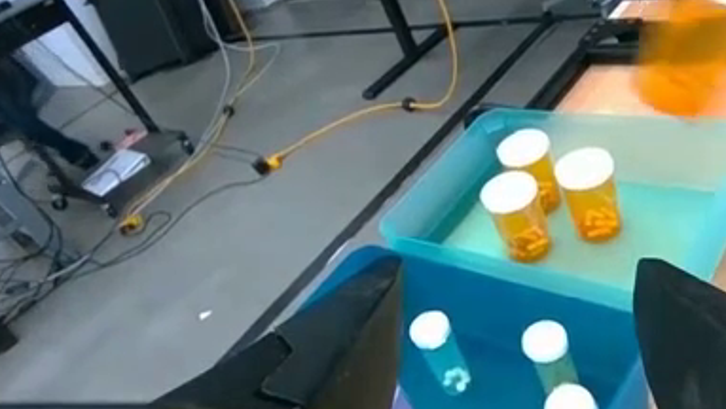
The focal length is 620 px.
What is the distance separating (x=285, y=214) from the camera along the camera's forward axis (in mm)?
2602

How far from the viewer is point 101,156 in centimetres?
368.1

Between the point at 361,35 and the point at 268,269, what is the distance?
7.262 ft

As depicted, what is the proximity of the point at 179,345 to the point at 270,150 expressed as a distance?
123.8cm

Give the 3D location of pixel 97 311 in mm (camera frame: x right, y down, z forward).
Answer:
(-1036, 425, 2645)

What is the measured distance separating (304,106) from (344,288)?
3.416 metres

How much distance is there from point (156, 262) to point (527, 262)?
2.472m

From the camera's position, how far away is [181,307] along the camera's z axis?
2.398m

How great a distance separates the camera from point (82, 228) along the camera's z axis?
10.993 ft

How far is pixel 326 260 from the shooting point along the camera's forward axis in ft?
7.306

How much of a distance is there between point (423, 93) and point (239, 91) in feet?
5.136

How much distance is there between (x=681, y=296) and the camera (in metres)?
0.084

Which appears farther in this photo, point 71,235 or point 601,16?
point 71,235

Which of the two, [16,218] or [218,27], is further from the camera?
[218,27]

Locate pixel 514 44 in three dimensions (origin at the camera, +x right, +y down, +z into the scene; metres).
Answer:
(0.766, -0.808, 3.000)

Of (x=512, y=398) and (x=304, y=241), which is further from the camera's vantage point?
(x=304, y=241)

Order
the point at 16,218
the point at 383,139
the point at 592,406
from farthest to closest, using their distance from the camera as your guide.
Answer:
the point at 16,218 > the point at 383,139 > the point at 592,406

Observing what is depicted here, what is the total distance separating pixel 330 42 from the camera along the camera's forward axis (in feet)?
13.776

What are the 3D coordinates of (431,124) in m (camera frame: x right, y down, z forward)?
(0.307, -0.355, 2.689)

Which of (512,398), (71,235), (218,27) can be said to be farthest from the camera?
(218,27)

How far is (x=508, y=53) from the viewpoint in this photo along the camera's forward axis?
2.915m

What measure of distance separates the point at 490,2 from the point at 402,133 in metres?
1.362

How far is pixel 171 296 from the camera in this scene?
2485mm
